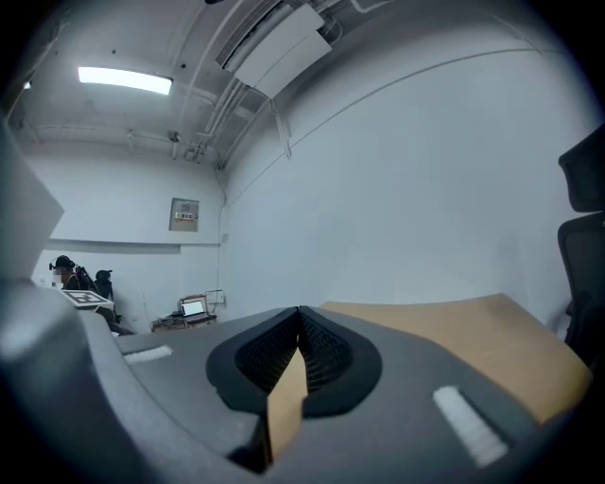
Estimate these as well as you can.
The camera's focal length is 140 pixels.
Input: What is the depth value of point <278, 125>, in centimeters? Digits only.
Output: 133.4
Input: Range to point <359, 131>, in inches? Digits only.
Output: 32.3
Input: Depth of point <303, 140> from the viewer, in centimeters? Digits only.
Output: 117.6
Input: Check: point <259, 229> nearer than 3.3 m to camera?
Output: Yep
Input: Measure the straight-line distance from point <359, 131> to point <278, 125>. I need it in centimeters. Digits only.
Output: 98.4
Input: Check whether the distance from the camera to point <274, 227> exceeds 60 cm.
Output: Yep
